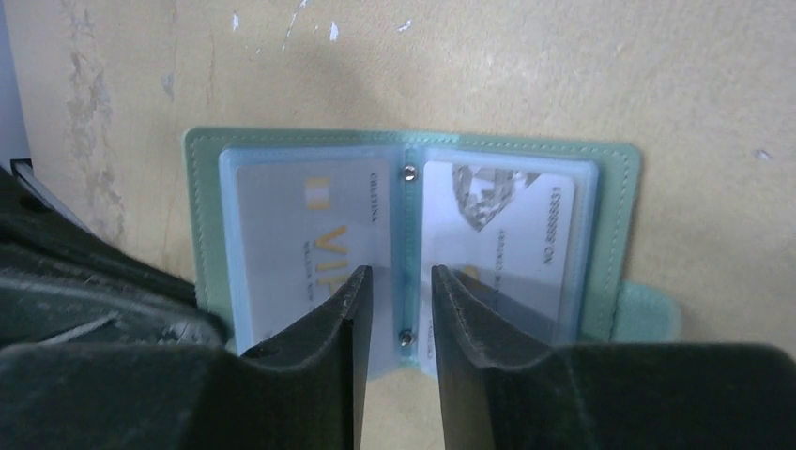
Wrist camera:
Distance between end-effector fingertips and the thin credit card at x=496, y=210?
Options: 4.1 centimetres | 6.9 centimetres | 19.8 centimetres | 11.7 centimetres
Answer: 4.1 centimetres
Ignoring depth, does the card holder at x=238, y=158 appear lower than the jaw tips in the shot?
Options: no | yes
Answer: no
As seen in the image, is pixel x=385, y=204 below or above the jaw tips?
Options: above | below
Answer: above
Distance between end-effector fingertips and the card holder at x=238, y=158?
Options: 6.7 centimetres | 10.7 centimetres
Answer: 6.7 centimetres
